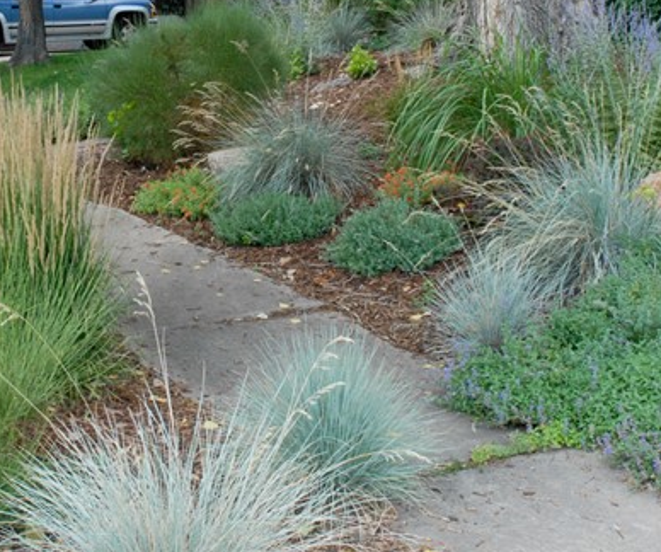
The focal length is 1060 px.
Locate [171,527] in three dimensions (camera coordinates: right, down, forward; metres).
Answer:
(-0.42, 0.66, 2.86)

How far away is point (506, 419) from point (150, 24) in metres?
7.48

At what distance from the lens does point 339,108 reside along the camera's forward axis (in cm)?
940

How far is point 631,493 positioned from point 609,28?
503 centimetres

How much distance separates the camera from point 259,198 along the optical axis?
7.33m

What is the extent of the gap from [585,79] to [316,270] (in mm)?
2230

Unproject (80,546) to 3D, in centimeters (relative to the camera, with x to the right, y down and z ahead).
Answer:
(-69, 74, 294)

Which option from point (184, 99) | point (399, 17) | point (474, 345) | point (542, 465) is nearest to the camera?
point (542, 465)

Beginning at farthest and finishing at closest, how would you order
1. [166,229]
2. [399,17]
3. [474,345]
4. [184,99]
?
[399,17], [184,99], [166,229], [474,345]

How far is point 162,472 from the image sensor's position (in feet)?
10.9

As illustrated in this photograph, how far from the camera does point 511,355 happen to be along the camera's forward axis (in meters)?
4.72

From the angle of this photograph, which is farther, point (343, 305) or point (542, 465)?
point (343, 305)

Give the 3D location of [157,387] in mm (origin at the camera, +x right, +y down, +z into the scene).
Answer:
(-750, 480, 4611)

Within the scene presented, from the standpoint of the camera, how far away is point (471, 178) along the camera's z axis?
689 centimetres

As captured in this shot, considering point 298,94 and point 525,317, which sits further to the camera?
point 298,94

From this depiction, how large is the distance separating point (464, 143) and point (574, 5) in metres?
2.50

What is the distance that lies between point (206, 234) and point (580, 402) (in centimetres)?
386

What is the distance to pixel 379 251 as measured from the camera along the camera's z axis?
21.0 ft

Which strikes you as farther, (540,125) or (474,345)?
(540,125)

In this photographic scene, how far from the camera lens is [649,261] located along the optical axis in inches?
209

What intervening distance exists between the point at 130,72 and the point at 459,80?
3.36 metres

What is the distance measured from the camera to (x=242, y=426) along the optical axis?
363cm

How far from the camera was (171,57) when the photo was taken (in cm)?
947
